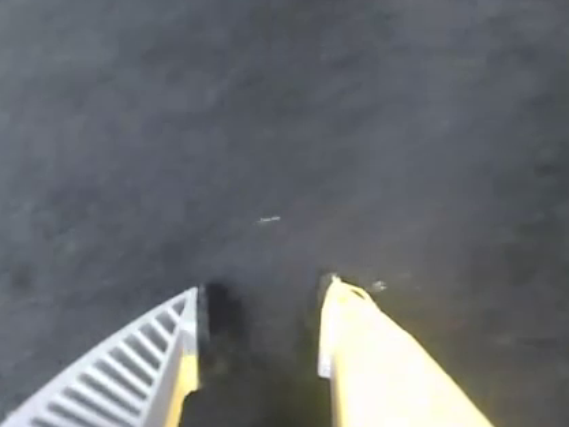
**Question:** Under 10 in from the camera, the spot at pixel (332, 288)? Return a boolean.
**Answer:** True

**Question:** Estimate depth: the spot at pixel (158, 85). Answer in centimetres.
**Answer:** 12.4

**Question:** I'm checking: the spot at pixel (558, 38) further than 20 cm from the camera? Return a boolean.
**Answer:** False

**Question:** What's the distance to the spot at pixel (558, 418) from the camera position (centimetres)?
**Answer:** 13.0

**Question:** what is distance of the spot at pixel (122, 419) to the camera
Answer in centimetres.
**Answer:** 9.0

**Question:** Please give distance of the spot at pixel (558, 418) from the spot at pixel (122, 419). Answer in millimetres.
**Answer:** 89

